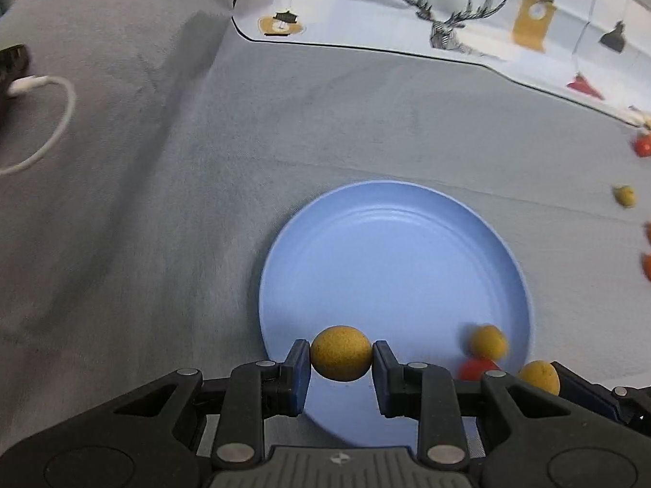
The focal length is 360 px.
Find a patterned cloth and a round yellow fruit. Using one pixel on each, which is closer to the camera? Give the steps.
Patterned cloth: at (498, 12), depth: about 41.9 cm
Round yellow fruit: at (341, 348), depth: about 13.1 cm
Compare the depths: 13.1 < 41.9
Closer to the camera: round yellow fruit
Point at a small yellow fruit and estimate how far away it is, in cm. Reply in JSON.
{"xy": [487, 342], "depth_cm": 22.8}
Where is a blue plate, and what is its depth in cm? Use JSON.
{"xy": [392, 258], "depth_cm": 26.1}
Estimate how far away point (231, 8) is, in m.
0.288
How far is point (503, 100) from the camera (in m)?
0.383
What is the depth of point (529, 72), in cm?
42.4
